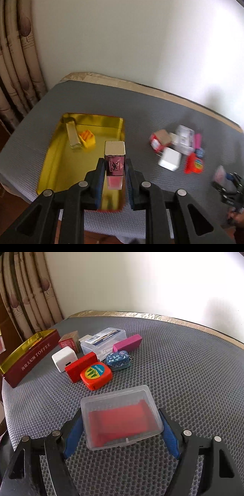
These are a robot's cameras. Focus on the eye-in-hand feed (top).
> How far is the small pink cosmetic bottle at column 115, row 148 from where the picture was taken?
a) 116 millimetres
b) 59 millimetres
a
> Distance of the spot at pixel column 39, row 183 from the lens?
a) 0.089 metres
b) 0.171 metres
b
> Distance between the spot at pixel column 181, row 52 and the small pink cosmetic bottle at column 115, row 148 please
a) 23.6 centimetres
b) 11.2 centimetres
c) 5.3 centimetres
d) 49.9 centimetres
d
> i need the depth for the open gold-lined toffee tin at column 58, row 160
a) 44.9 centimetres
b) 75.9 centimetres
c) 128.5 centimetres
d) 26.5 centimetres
d
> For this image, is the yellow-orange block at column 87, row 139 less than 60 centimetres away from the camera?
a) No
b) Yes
b
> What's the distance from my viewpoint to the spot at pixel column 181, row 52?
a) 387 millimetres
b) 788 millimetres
a
